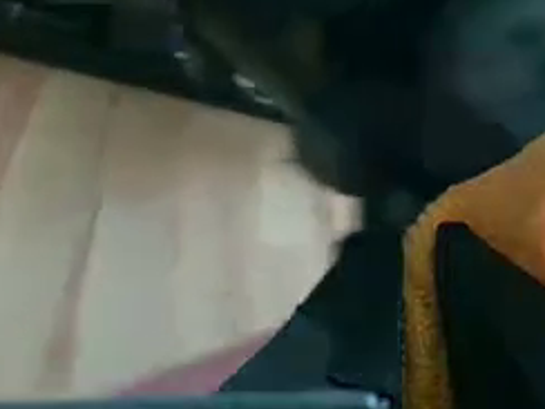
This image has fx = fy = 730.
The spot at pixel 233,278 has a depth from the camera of 37.2 cm.
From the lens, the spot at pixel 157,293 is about 35.0 cm away.
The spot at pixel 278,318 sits 36.4 cm from the camera.
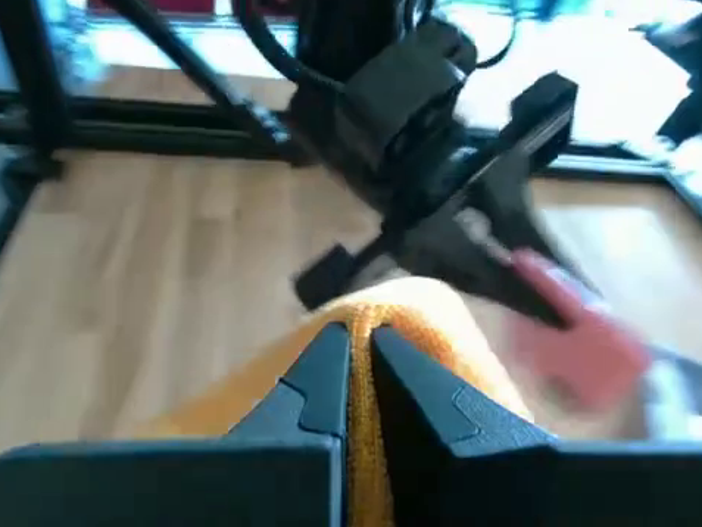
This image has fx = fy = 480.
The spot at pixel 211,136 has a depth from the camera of 51.9 cm.
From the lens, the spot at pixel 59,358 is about 33.3 cm away.
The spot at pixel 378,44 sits 23.9 cm from the camera.
